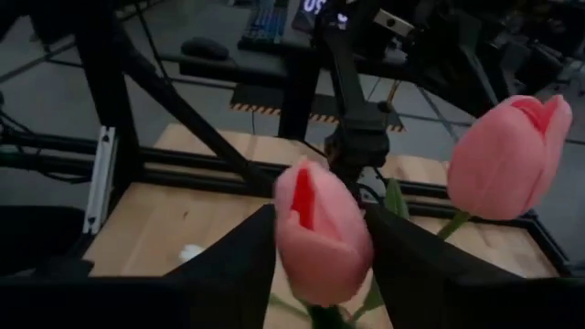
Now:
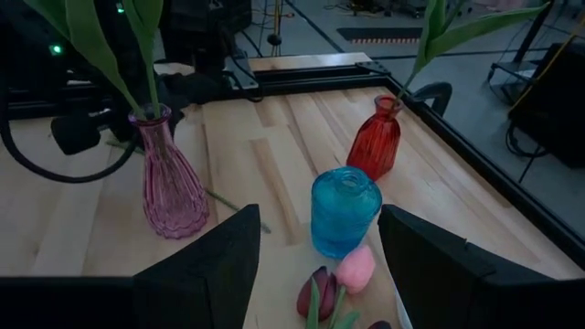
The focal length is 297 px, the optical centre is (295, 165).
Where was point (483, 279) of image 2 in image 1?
on the gripper
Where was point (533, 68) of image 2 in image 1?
out of view
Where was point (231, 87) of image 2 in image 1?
[361, 198]
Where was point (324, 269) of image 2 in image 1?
out of view
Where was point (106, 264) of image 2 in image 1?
out of view
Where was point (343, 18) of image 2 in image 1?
hidden
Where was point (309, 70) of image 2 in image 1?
[441, 189]
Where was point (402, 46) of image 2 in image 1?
hidden
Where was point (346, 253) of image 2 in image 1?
out of view
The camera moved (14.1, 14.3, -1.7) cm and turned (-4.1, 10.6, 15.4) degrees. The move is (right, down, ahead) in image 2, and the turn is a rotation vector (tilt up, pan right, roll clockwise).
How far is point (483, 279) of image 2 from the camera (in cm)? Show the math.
Same point in image 1: it moves with the camera, so can't triangulate
Estimated depth ≈ 5.7 cm
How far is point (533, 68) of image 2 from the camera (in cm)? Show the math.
Same point in image 1: out of view, so can't triangulate
Estimated depth ≈ 259.3 cm
